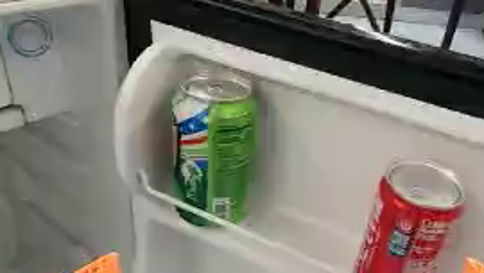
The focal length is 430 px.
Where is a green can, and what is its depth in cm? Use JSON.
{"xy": [214, 101], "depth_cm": 30.1}
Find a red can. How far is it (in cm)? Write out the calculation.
Location: (416, 209)
Edges: (371, 211), (445, 238)
Span in the image = √((445 - 371)² + (238 - 211)²) = 79 px
Physical span ≈ 5.0 cm
Distance = focal length · physical span / span in the image = 430 · 5.0 / 79 = 27.2 cm
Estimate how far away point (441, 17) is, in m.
3.802
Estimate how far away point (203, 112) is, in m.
0.302
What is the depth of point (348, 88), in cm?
30.4
